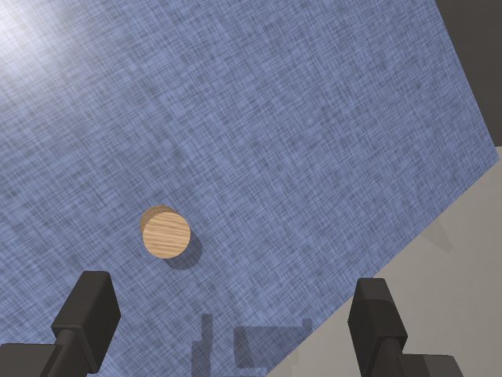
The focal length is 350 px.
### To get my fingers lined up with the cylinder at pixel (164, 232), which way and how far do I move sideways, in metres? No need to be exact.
Left: 0.07 m.

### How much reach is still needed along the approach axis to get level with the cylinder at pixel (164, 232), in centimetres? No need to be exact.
About 15 cm.

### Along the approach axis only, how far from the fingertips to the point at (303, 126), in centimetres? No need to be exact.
About 30 cm.

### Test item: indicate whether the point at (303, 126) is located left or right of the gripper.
Right.

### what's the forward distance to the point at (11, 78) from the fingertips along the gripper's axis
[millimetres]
About 217 mm.

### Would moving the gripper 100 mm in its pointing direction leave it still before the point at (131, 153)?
Yes.

